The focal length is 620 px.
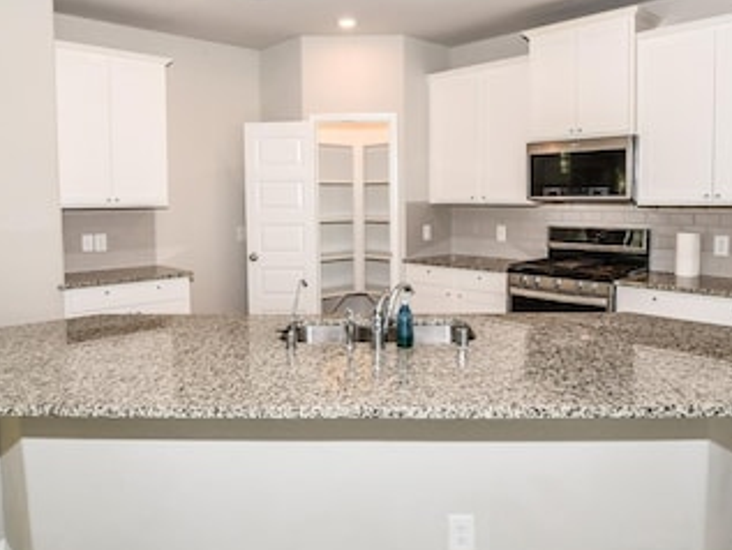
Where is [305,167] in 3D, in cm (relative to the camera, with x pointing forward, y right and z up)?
(469, -45, 84)

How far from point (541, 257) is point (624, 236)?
708 millimetres

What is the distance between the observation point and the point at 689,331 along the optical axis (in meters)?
2.35

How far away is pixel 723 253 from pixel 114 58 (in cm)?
399

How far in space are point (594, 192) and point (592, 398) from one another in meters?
2.56

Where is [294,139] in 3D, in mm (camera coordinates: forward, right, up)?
(4690, -542, 1053)

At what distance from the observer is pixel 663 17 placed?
3.79 metres

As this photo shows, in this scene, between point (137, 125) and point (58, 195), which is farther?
point (137, 125)

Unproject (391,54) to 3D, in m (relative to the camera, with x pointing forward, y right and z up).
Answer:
(4.70, 0.20, 1.73)

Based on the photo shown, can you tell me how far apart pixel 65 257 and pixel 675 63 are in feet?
13.5

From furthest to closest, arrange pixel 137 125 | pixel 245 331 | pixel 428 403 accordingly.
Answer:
pixel 137 125 → pixel 245 331 → pixel 428 403

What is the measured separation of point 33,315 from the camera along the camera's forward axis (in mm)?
3412

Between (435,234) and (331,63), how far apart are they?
1632mm

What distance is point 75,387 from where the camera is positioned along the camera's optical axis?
6.02ft

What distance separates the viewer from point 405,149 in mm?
4823

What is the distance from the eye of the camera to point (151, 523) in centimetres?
210

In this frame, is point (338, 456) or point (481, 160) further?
point (481, 160)

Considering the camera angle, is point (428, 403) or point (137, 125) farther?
point (137, 125)

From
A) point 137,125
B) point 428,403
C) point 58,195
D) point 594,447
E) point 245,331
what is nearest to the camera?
point 428,403

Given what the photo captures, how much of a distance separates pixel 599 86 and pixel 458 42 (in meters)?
1.46

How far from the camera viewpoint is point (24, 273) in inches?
132

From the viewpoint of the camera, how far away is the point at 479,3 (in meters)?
3.80

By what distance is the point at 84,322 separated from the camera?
8.86ft
